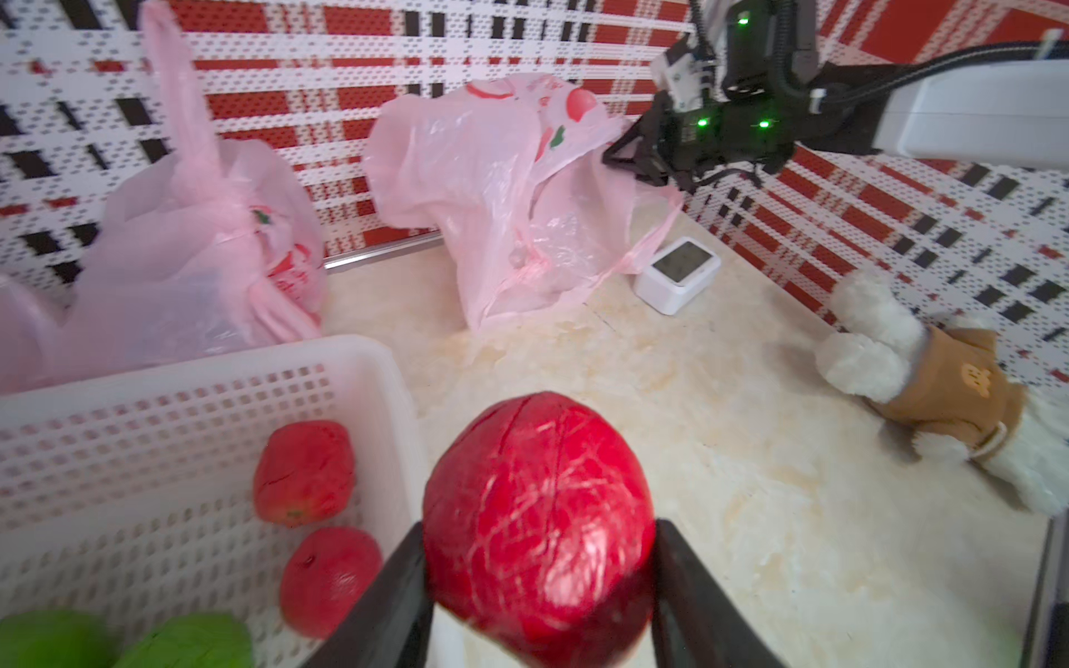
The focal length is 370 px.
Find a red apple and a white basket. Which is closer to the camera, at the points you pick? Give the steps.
Red apple: at (533, 474), depth ≈ 7.6 cm
White basket: at (201, 371), depth ≈ 25.9 cm
Depths: 7.6 < 25.9
Closer: red apple
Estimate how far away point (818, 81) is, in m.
0.304
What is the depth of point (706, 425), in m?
0.439
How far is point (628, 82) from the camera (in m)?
0.617
